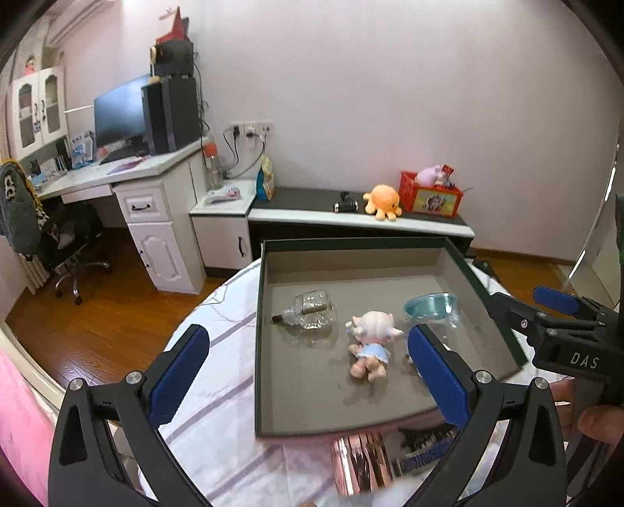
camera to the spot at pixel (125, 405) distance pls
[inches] approximately 1.8 inches
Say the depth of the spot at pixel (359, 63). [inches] approximately 35.8 inches
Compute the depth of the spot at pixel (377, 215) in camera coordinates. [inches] approximately 43.0 inches
